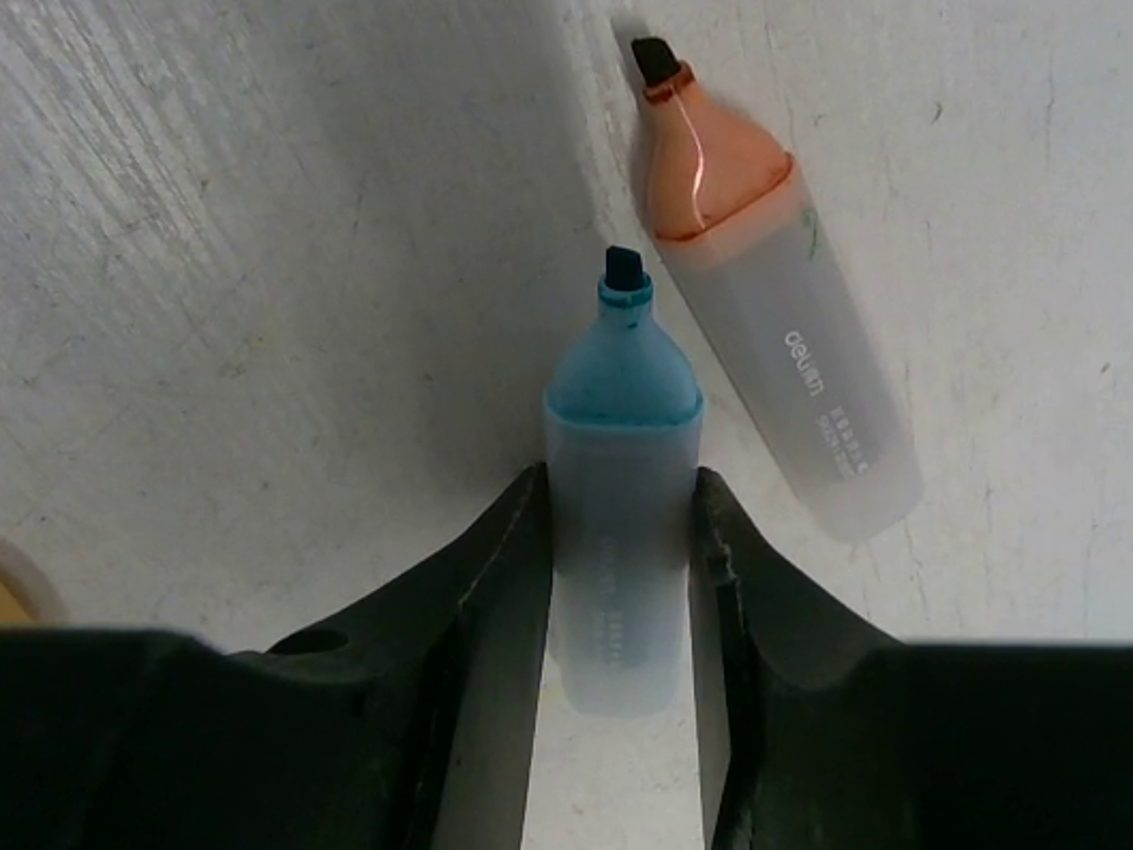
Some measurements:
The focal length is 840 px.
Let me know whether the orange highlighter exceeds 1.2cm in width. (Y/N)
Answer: Y.
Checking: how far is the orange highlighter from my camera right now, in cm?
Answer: 11.9
